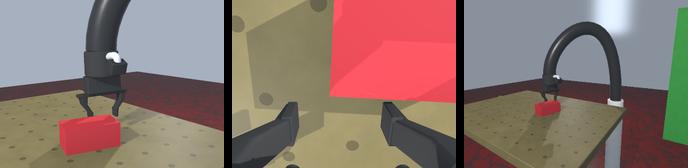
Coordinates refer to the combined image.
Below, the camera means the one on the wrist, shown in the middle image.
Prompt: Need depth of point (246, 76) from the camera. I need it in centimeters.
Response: The camera is 14 centimeters from point (246, 76).

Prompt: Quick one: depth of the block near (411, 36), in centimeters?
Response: The camera is 9 centimeters from the block near (411, 36).

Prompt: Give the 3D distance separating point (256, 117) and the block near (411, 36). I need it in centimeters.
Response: Around 13 centimeters, point to point.

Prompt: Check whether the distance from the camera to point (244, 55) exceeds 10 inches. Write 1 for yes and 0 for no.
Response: 0

